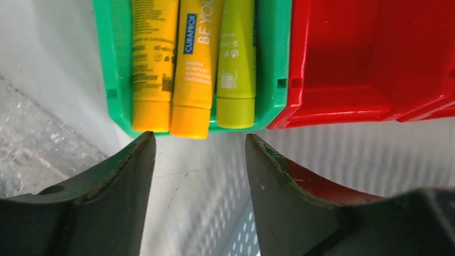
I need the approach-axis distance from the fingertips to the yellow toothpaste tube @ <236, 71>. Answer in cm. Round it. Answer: Around 6 centimeters to go.
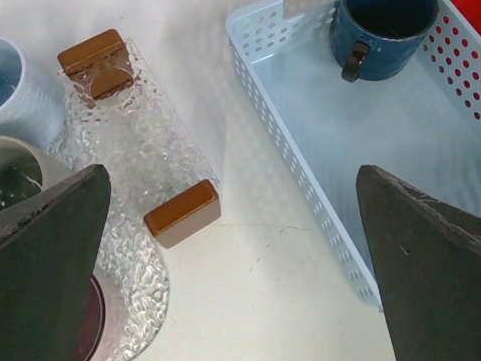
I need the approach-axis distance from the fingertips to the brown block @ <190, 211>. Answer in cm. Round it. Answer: Around 8 centimeters to go.
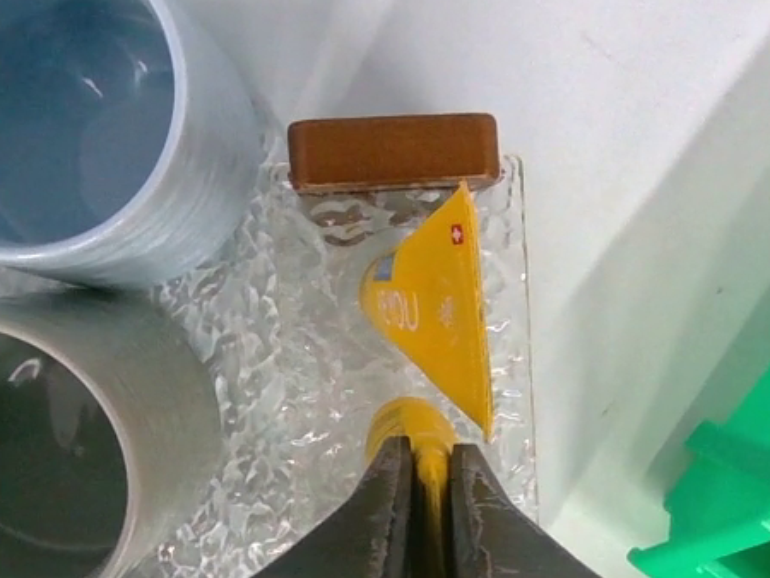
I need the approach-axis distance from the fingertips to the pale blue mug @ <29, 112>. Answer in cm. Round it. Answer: Around 15 centimeters to go.
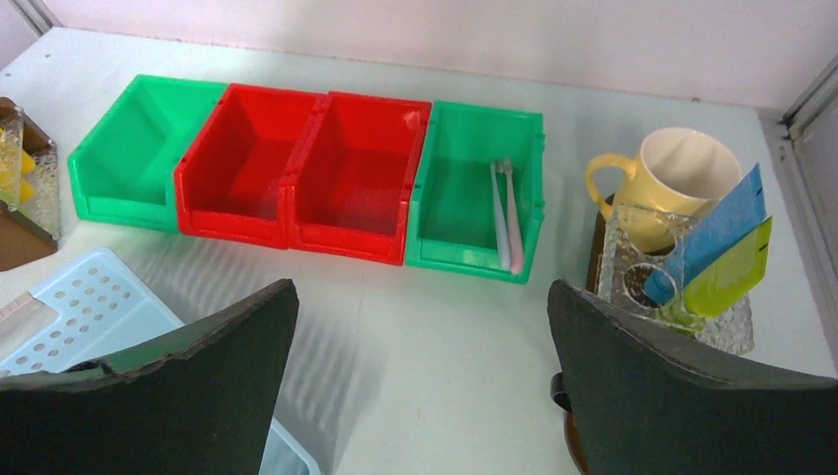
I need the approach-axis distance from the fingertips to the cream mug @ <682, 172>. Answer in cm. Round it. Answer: Around 21 centimeters to go.
